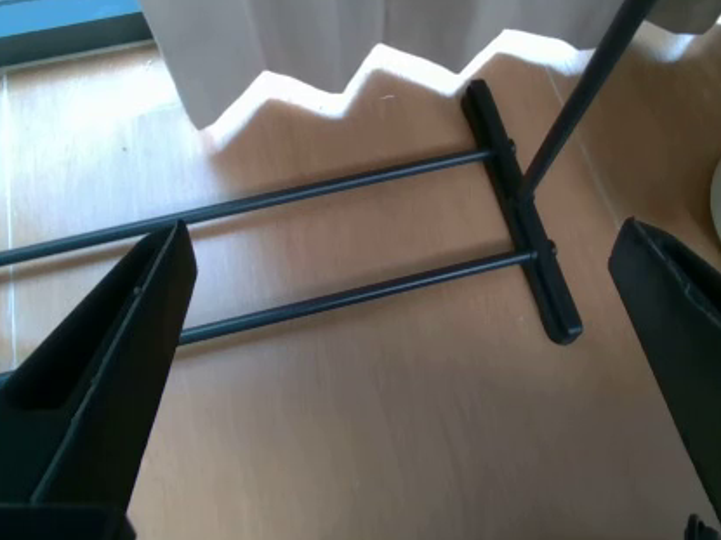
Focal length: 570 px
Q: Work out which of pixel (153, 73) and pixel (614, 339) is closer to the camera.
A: Pixel (614, 339).
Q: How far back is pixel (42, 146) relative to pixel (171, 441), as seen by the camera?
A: About 14.2 cm.
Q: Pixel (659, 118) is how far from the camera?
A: About 89.5 cm.
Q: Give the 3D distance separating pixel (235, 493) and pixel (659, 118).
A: About 83.4 cm.
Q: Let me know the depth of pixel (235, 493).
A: About 69.0 cm.
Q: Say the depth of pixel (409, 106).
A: About 89.6 cm.
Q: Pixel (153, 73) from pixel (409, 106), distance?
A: About 40.9 cm.
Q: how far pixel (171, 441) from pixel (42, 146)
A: About 48.7 cm.
